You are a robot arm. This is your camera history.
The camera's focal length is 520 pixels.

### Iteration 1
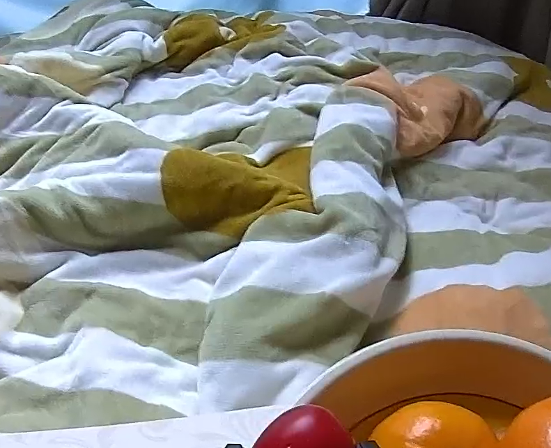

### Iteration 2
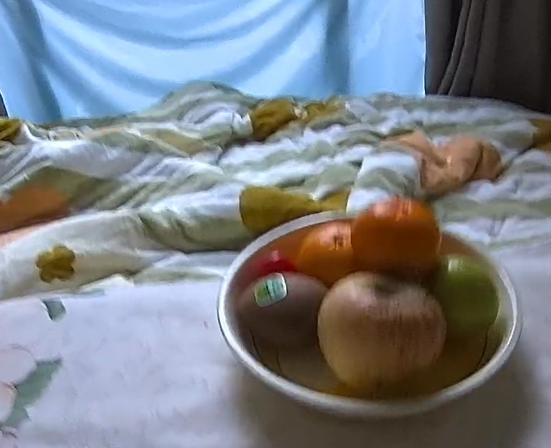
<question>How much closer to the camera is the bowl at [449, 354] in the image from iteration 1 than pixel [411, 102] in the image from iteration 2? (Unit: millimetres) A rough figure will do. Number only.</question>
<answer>1047</answer>
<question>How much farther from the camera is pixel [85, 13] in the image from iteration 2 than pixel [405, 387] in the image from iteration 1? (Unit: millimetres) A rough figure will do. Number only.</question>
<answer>1189</answer>
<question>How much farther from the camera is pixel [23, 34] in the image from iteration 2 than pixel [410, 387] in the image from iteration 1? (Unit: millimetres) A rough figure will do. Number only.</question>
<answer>1198</answer>
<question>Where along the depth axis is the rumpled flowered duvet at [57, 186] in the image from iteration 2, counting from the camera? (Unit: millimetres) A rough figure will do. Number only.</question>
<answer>888</answer>
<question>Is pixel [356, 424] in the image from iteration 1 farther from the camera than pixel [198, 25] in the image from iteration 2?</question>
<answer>no</answer>
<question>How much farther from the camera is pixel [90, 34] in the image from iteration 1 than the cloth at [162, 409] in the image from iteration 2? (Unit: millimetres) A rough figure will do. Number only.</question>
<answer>575</answer>
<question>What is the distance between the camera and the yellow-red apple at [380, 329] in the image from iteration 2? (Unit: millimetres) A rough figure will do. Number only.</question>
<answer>258</answer>
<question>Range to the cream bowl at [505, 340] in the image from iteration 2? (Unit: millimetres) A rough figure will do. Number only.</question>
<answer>283</answer>
